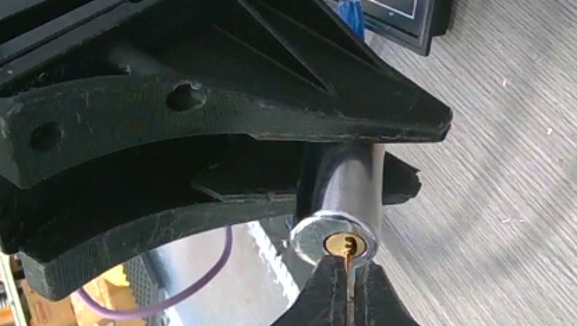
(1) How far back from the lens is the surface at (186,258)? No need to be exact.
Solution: The camera depth at the surface at (186,258) is 80 centimeters.
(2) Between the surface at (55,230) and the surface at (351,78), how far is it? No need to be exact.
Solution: The distance of the surface at (351,78) from the surface at (55,230) is about 9 centimeters.
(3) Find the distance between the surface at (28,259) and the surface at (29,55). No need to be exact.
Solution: Going straight from the surface at (28,259) to the surface at (29,55) covers 6 centimeters.
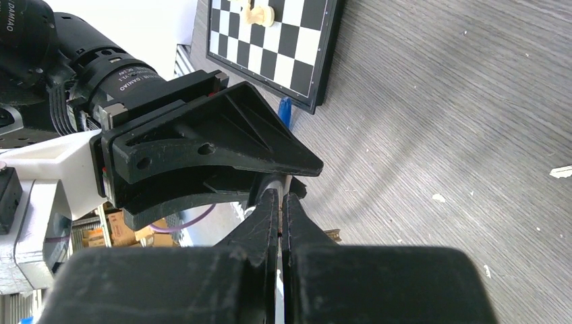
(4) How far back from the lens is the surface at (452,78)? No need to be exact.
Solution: The camera depth at the surface at (452,78) is 23 centimeters.
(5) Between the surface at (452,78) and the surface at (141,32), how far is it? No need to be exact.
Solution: The distance of the surface at (141,32) from the surface at (452,78) is about 67 centimeters.
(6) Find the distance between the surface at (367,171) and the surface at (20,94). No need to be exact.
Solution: Going straight from the surface at (367,171) to the surface at (20,94) covers 29 centimeters.
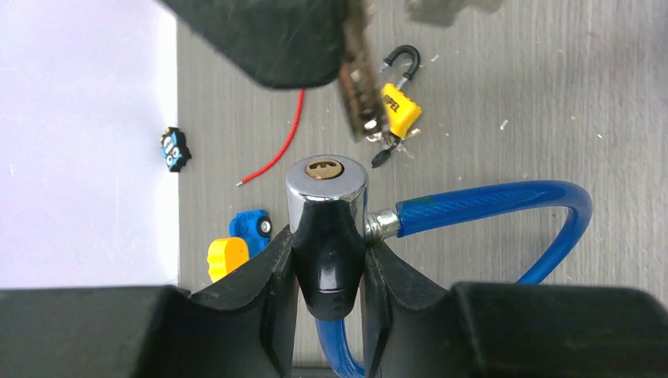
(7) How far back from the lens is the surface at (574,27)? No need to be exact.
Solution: The camera depth at the surface at (574,27) is 27 centimeters.
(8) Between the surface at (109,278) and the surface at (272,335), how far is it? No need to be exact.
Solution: The distance of the surface at (272,335) from the surface at (109,278) is about 59 centimeters.
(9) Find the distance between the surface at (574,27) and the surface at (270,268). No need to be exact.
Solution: Going straight from the surface at (574,27) to the surface at (270,268) covers 32 centimeters.
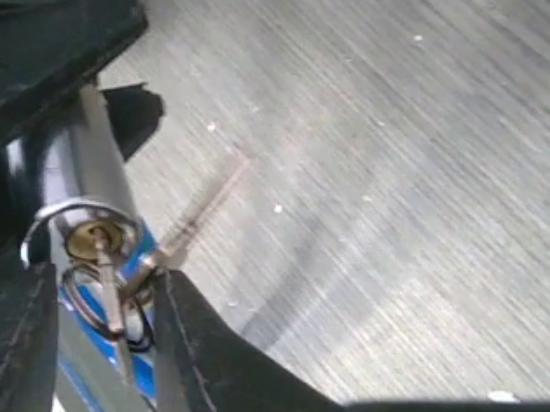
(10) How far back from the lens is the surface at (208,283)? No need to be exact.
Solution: The camera depth at the surface at (208,283) is 29 centimeters.
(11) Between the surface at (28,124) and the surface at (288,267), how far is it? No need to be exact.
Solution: The distance of the surface at (288,267) from the surface at (28,124) is about 12 centimeters.
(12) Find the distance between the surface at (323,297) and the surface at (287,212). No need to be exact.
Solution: Going straight from the surface at (323,297) to the surface at (287,212) covers 3 centimeters.
